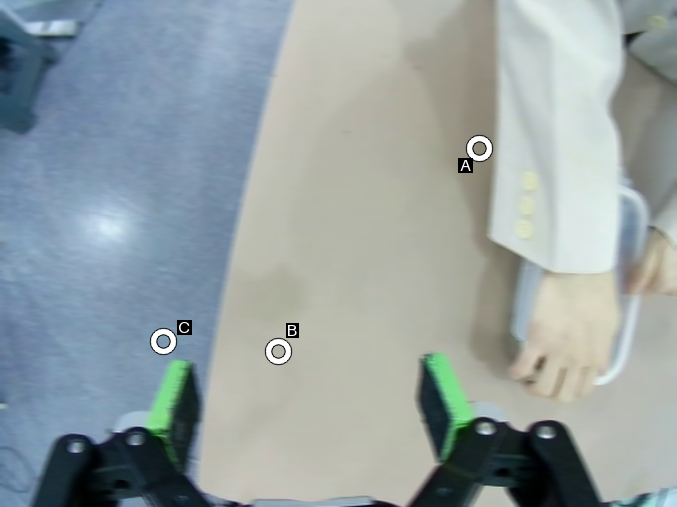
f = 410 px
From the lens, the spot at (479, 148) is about 14.6 in away.
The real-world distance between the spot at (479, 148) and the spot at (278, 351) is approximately 10.5 in.
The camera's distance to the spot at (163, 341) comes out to 45.9 in.
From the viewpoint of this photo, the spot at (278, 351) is 14.1 in away.
